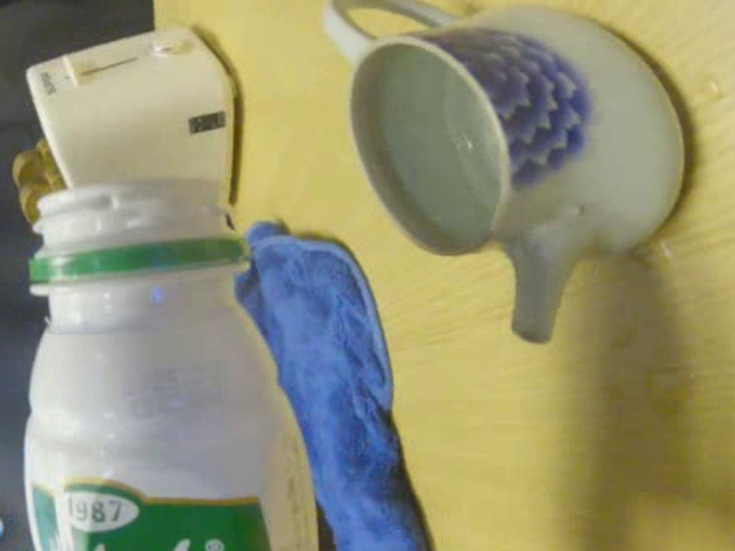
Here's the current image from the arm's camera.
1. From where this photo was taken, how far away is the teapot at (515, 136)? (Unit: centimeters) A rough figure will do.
~9cm
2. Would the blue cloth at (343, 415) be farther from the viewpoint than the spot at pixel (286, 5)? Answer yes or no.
Yes
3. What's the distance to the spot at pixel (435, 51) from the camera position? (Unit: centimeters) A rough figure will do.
~10cm
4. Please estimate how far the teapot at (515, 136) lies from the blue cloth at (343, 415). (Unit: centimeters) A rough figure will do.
~36cm
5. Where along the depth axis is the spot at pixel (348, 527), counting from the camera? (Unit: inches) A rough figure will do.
~17in
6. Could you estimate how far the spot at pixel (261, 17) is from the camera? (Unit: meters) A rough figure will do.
~0.34m
